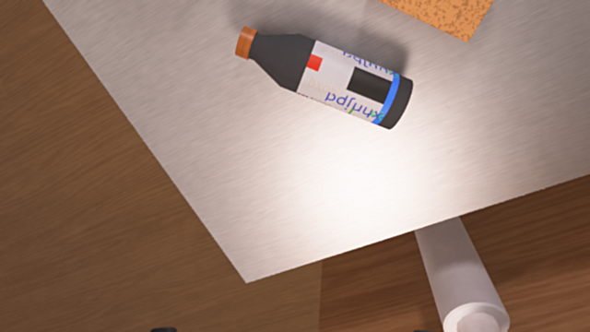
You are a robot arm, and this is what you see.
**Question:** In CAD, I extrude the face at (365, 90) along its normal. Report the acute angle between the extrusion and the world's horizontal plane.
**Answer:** approximately 76 degrees

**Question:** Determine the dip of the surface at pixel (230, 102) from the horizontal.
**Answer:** approximately 0 degrees

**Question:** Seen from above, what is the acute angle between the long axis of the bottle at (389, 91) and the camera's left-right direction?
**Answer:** approximately 21 degrees

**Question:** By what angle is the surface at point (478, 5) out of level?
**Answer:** approximately 0 degrees

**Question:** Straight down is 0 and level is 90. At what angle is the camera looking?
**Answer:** approximately 28 degrees

